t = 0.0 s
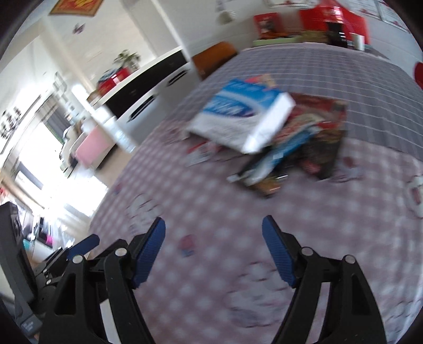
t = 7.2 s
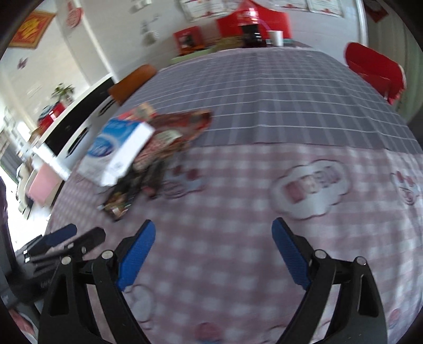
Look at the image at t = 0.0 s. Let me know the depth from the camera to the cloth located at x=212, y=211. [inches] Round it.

Approximately 7 in.

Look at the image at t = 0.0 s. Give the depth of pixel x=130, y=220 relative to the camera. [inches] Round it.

9 in or so.

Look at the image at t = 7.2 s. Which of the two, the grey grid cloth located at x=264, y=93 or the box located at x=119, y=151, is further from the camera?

That would be the grey grid cloth.

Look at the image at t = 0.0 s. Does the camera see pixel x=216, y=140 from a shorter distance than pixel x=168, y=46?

Yep.

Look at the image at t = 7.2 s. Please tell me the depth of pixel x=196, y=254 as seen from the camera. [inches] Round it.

That's 5 in.

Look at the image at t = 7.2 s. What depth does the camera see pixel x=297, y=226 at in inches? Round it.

5 in.

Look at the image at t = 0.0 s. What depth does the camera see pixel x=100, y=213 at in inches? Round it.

11 in from the camera.

